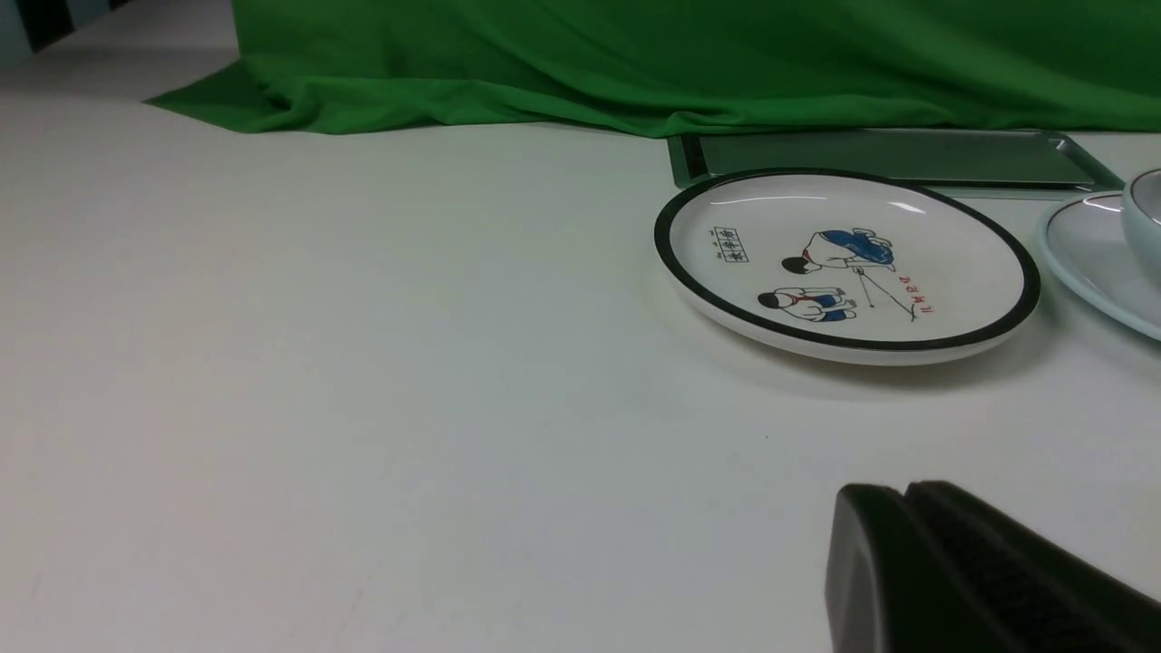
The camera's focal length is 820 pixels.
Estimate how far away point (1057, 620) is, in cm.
8.7
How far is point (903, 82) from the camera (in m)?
0.61
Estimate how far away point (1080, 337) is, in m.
0.40
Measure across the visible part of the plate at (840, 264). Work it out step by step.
Actual size ≈ 18.4 cm
Edge pixels: (655, 240), (1038, 294)
Size in pixels = sqrt((1038 - 655)^2 + (294 - 240)^2) = 387 px
